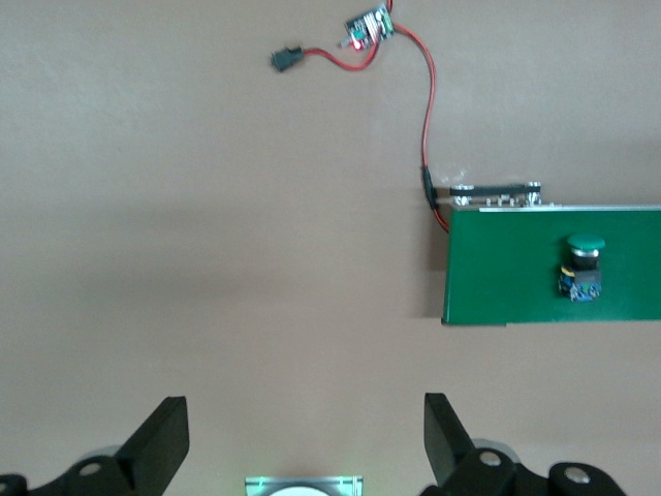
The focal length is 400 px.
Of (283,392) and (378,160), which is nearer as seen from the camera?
(378,160)

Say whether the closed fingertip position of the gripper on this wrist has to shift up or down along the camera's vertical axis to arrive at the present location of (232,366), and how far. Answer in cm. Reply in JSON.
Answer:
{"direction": "down", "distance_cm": 10.9}

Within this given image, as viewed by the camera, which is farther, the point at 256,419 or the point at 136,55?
the point at 256,419

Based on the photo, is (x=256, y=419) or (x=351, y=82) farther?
(x=256, y=419)

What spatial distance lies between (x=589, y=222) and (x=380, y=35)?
13.27 inches

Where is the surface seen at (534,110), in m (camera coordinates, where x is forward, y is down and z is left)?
(0.510, -0.183, -0.258)

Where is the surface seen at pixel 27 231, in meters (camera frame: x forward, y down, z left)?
(0.535, -0.028, 0.414)

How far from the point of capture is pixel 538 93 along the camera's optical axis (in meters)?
0.504

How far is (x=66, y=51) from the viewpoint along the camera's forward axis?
18.77 inches

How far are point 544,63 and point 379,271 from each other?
33.6cm

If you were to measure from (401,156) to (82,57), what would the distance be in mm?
410

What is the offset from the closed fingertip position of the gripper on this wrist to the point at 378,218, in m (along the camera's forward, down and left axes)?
(0.380, -0.108, -0.071)

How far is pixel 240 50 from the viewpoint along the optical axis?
1.581ft

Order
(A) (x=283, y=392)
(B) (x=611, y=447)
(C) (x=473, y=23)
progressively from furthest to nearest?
(B) (x=611, y=447)
(A) (x=283, y=392)
(C) (x=473, y=23)

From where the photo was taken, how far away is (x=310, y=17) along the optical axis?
0.474 meters

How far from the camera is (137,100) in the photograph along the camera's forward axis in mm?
495

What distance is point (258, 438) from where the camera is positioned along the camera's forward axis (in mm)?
637

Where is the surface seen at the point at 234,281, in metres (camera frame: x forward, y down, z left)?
(0.564, 0.041, 0.139)

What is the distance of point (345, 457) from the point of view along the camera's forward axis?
25.64 inches

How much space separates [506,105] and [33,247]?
0.657 metres

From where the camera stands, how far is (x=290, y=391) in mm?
614

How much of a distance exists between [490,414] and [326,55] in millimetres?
581

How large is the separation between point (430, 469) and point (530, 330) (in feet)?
0.942

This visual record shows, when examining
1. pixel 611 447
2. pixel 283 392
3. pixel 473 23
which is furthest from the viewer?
pixel 611 447

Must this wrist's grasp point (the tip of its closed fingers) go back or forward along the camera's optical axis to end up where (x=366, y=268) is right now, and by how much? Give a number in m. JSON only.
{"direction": "forward", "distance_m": 0.398}

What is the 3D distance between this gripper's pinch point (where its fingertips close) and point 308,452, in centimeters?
55.0

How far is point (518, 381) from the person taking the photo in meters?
0.620
